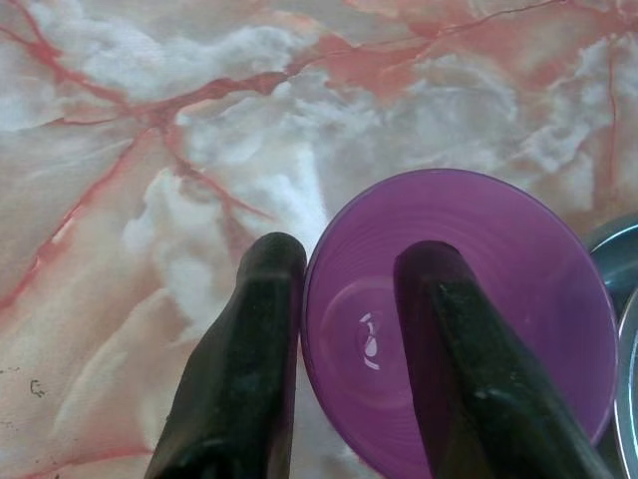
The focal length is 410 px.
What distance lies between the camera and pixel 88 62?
8.82 inches

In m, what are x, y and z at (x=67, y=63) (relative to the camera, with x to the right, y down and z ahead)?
(-0.140, -0.097, 0.223)

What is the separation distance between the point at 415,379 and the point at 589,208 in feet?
0.59

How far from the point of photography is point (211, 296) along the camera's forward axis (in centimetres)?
17.5

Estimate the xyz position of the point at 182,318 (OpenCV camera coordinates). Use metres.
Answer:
(-0.058, 0.033, 0.170)

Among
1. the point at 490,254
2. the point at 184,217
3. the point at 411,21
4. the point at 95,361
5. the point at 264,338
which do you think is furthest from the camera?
the point at 411,21

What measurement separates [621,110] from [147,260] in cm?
27.4

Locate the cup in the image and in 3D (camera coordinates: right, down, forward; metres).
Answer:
(498, 248), at (0.055, 0.003, 0.126)

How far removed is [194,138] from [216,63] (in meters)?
0.05

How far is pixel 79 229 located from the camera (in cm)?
18.3

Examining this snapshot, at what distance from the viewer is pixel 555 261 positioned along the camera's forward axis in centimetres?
11.6

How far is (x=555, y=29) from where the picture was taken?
26.5cm

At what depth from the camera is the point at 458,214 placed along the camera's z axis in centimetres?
12.4

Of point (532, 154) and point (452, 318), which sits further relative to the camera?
point (532, 154)

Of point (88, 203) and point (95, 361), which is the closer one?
point (95, 361)

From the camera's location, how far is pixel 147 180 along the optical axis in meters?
0.20

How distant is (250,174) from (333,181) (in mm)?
41

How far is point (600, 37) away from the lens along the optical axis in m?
0.26
